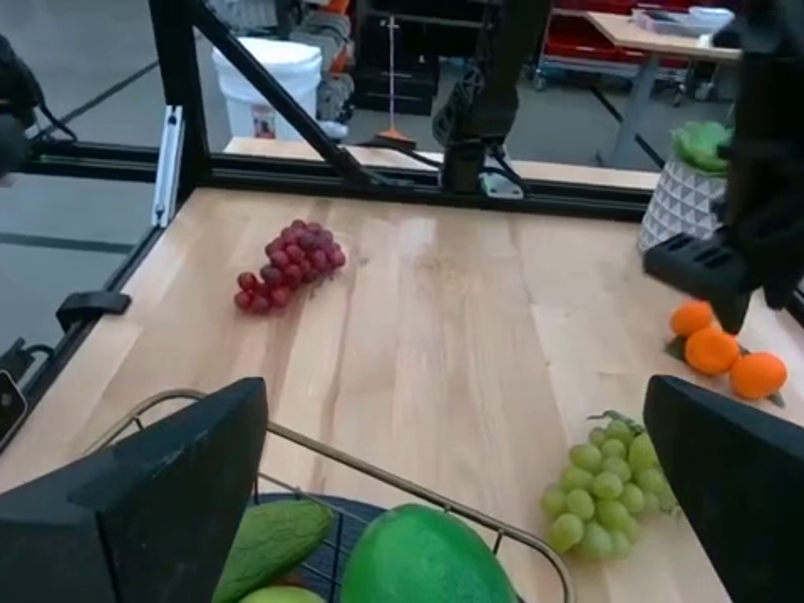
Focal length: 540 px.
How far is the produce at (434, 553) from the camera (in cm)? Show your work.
Actual size ≈ 5.7 cm
Edges: (352, 553), (493, 553)
Apparent size = 493 - 352 = 141 px
Depth = focal length · actual size / apparent size = 540 · 5.7 / 141 = 21.8 cm
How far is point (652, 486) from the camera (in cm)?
36.4
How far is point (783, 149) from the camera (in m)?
0.32
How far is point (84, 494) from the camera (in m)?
0.06
